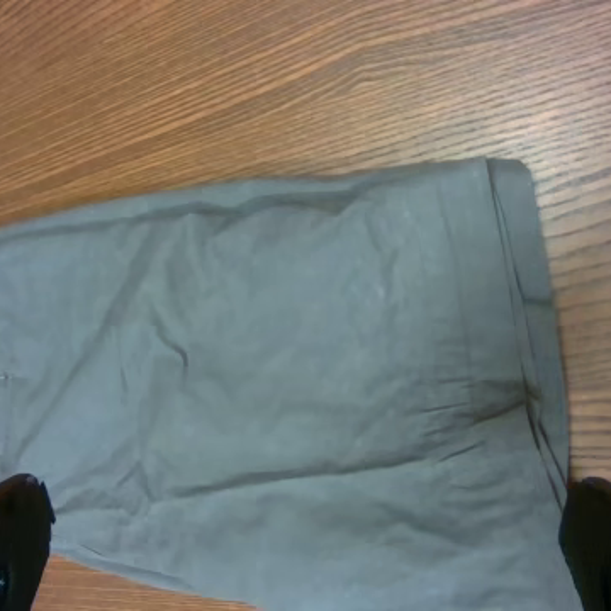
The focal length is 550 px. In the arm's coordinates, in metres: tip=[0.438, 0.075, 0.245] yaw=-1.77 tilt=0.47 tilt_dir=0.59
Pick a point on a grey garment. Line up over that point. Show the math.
Grey garment: pixel (252, 353)
Going straight down, the gripper lands at: (449, 321)
Offset right in the image ≈ -0.130 m
Offset up in the image ≈ -0.029 m
Image right, in the arm's axes = (cos(yaw), sin(yaw)) = (cos(-1.77), sin(-1.77)) = (-0.198, -0.980)
Image up, in the arm's axes = (-sin(yaw), cos(yaw)) = (0.980, -0.198)
Move = offset right × image right + offset up × image up = -0.130 × (-0.198, -0.980) + (-0.029) × (0.980, -0.198) = (-0.003, 0.133) m
Target = tip + move = (0.438, 0.075) + (-0.003, 0.133) = (0.435, 0.208) m
Distance to move = √((-0.003)² + 0.133²) = 0.133 m
Already lined up (within 0.02 m)? 0.133 ≥ 0.02, so no
